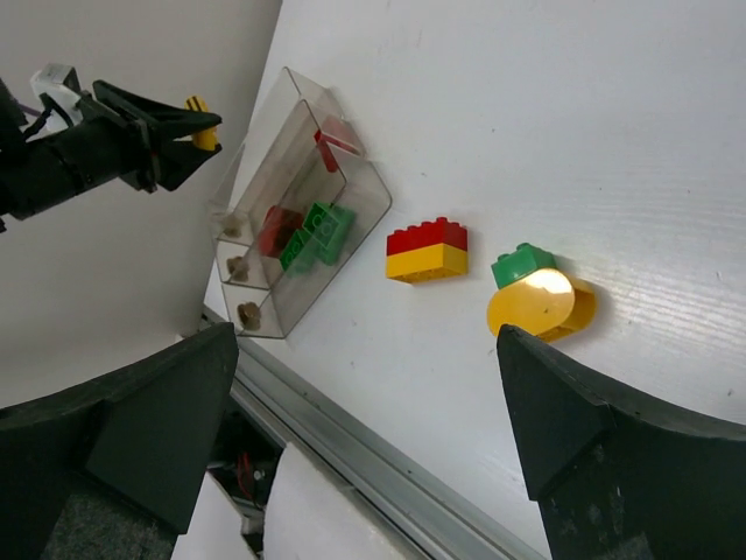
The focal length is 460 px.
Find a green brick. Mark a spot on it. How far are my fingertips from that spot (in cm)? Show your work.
Where the fingertips would meet: at (365, 335), depth ~ 14.9 cm
Green brick: at (511, 267), depth ~ 30.3 cm
Ahead = object depth - fingertip depth = 30.3 - 14.9 = 15.4 cm
Right of the fingertips ~ 9.1 cm
Down from the fingertips ~ -2.5 cm
Total distance = sqrt(ahead**2 + right**2 + down**2) = sqrt(15.4**2 + 9.1**2 + (-2.5)**2) = 18.1 cm
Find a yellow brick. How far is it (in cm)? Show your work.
Location: (436, 261)
Opposite edges: (385, 272), (468, 255)
Apparent size = sqrt((468 - 385)**2 + (272 - 255)**2) = 85 px
Physical size ~ 7.1 cm
Distance from the camera = focal length * physical size / apparent size = 460 * 7.1 / 85 = 38.4 cm
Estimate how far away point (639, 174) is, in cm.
28.3
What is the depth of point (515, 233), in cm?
34.2
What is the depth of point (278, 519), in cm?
48.9
